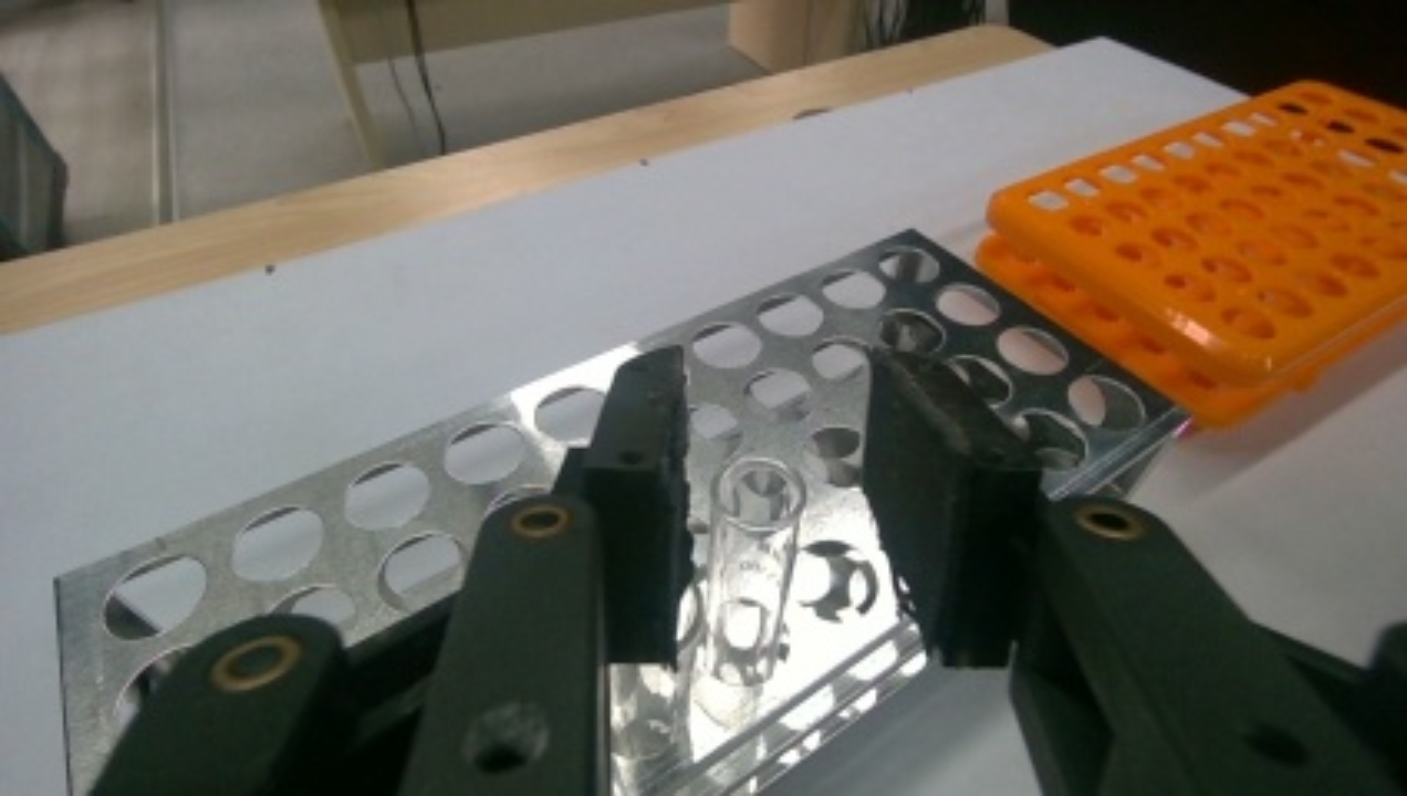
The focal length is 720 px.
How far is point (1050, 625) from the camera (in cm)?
7.1
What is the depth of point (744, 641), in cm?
14.0
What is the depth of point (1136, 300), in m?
0.261
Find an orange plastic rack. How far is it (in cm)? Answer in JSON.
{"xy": [1212, 237], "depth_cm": 28.4}
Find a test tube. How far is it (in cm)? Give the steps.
Location: (758, 489)
Endpoints: (708, 587), (784, 596)
Size in pixels = √((784 − 708)² + (596 − 587)²) = 77 px
Real size ≈ 1.6 cm
Depth = focal length × real size / size in pixels = 720 × 1.6 / 77 = 15.0 cm
